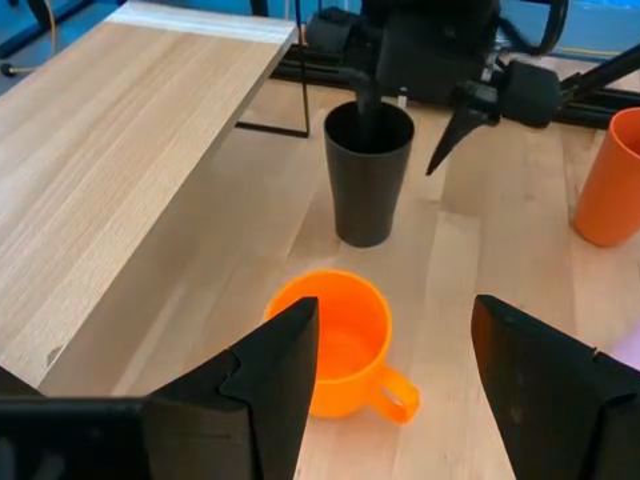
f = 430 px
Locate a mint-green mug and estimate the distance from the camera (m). The camera can't see the mint-green mug from here.
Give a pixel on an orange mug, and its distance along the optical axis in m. column 338, row 339, 0.377 m
